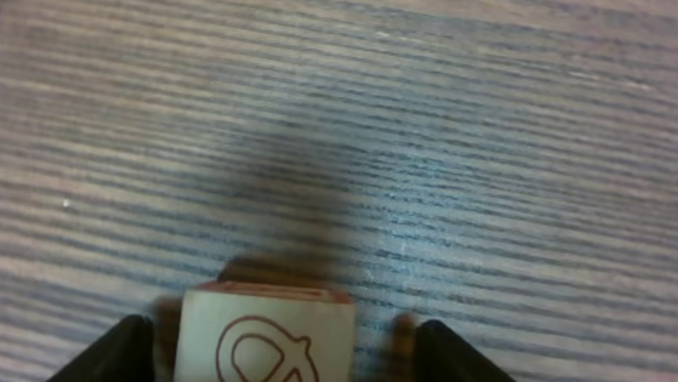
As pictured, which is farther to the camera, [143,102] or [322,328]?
[143,102]

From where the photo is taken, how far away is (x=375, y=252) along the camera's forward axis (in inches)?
4.36

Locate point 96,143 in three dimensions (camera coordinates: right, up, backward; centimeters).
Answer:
(-6.0, 1.2, -10.9)

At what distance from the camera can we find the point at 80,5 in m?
0.11

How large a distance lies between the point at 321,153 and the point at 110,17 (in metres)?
0.07

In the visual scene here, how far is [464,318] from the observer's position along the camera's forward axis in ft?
0.36

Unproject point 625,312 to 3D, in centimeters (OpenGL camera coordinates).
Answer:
(6.6, -2.8, -11.3)

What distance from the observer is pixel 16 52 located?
110 millimetres

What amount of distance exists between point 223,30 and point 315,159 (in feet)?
0.13

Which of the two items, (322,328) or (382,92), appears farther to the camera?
(382,92)

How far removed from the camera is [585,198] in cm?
11.6

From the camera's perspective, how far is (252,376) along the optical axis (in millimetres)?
75

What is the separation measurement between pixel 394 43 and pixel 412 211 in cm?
4.3

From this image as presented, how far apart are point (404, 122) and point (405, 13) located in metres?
0.03

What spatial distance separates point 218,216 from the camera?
4.29 inches

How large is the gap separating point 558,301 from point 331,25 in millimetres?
86

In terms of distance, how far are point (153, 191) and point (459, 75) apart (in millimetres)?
81

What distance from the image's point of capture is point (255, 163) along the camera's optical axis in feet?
0.36

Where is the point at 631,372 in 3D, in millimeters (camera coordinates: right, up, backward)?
(66, -41, -112)

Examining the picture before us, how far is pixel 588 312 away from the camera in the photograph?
0.11 m
